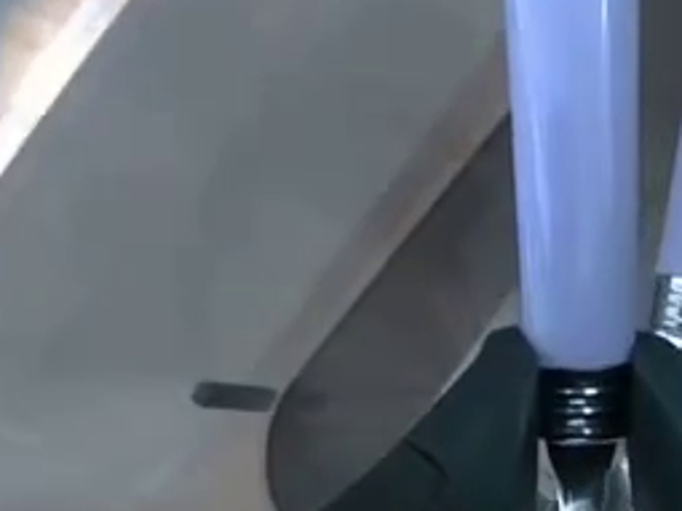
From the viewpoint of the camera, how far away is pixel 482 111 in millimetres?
185

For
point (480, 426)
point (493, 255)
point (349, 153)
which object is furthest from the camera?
point (349, 153)

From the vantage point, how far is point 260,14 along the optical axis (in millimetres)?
233

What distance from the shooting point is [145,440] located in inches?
8.85

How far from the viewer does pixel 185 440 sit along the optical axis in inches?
8.56

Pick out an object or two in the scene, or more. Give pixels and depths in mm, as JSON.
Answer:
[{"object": "pale bluish handle", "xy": [565, 49], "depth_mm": 87}]

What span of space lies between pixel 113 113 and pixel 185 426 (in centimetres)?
9.4

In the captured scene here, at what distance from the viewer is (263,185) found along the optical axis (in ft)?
0.72

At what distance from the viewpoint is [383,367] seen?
0.615 feet

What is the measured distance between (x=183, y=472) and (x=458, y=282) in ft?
0.27

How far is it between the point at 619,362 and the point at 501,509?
4.0 cm

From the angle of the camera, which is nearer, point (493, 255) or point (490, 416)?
point (490, 416)

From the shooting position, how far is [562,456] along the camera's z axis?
0.10 metres

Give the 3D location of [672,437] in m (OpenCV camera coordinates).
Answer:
(0.033, 0.018, 0.082)

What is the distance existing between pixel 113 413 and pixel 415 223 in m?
0.10

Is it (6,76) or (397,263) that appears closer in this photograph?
(397,263)

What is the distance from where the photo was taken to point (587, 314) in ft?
0.32

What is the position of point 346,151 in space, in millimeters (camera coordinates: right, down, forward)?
(2, -25, 206)
